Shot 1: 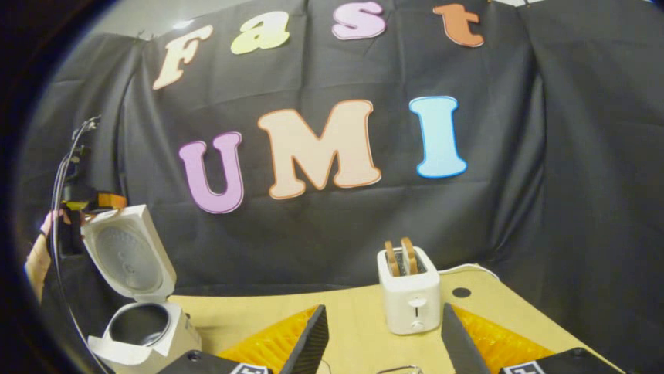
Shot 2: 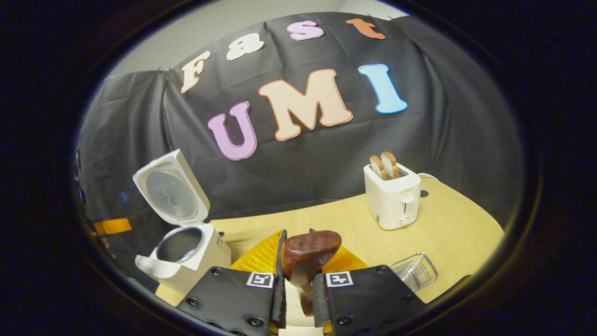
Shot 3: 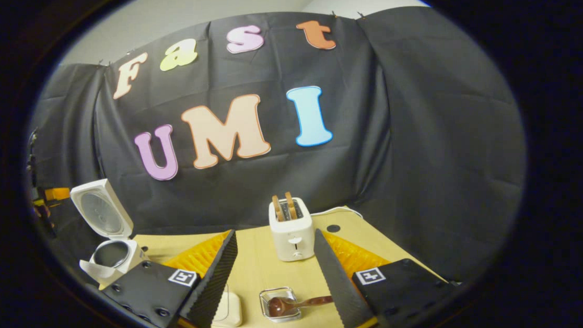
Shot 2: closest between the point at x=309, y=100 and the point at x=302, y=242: the point at x=302, y=242
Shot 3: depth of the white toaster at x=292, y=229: 43.6 centimeters
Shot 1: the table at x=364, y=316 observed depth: 57.6 centimeters
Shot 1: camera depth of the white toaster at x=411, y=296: 44.3 centimeters
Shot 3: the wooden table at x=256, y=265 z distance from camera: 46.1 centimeters
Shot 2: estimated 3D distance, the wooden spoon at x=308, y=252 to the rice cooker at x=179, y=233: 51.0 centimeters
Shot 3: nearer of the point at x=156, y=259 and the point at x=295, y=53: the point at x=156, y=259
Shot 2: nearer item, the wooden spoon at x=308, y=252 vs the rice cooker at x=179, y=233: the wooden spoon
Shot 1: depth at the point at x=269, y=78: 78.3 centimeters
